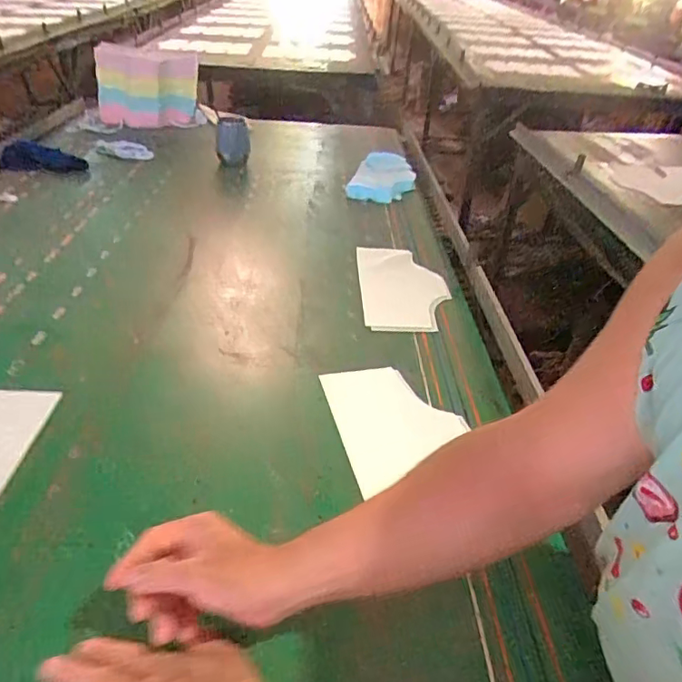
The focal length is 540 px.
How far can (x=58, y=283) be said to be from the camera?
101.6cm

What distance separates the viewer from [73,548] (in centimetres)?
55.6

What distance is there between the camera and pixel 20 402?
0.732 m

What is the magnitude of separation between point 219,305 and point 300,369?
0.777ft

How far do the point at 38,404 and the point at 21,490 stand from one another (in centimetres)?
15.3

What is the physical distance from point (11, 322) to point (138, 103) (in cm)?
139.7

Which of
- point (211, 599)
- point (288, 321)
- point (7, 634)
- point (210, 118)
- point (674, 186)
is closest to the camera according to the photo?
point (211, 599)

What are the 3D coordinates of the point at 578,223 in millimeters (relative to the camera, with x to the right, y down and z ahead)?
(623, -308, 1410)

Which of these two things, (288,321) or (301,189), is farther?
(301,189)

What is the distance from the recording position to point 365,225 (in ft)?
4.700

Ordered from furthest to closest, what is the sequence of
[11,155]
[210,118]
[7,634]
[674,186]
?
[210,118] > [674,186] > [11,155] > [7,634]

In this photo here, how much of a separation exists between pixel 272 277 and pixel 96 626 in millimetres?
731

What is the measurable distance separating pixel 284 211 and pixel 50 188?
23.54 inches

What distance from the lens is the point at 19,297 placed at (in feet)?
3.138

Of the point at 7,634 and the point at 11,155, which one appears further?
the point at 11,155

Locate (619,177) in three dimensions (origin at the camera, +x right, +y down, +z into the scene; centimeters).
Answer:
(97.3, -57.1, 187.4)

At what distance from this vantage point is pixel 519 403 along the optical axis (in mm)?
1300

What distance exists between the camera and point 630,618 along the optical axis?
36.5cm

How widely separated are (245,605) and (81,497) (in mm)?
282

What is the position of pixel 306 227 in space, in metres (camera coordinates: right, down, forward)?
(-0.088, -0.288, 1.357)

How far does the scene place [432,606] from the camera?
1.735ft

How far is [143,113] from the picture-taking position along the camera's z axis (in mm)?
1981
